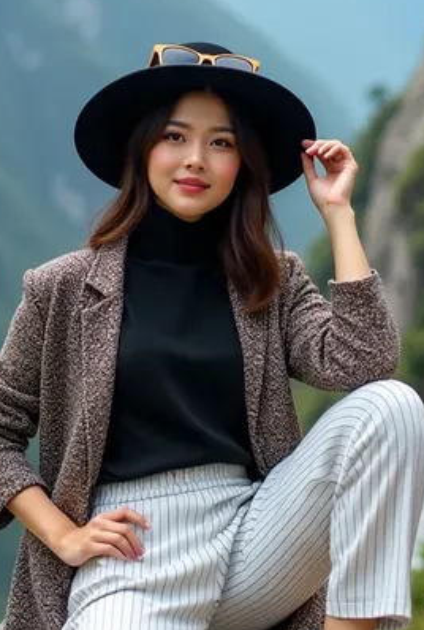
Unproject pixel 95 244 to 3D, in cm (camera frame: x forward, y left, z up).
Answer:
(302, 27, 17)

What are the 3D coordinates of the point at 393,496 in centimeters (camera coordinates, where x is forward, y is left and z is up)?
(259, -36, -36)

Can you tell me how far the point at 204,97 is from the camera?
9.68ft

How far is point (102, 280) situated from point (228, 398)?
0.39 meters

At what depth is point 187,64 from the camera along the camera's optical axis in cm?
290

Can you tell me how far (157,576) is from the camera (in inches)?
106

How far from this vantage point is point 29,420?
119 inches

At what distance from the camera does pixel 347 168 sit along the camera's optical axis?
9.93ft

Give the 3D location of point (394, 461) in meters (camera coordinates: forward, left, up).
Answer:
(2.58, -0.37, -0.29)

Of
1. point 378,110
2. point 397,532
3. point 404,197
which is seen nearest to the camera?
point 397,532

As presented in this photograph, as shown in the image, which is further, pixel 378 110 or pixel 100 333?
pixel 378 110

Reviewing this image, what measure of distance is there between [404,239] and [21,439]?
93.8 ft

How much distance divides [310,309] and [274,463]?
0.37 metres

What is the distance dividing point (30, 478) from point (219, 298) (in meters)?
0.59

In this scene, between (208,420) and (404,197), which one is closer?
(208,420)

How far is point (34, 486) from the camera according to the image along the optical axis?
2913mm

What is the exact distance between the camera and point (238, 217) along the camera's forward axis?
9.91 feet

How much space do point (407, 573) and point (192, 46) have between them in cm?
128

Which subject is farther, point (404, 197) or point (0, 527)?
point (404, 197)

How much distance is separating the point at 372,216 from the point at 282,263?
3288cm

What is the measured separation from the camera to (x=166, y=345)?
2.85 meters

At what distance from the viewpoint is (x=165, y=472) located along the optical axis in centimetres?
286

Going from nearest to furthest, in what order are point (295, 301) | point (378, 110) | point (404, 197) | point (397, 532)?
point (397, 532)
point (295, 301)
point (404, 197)
point (378, 110)
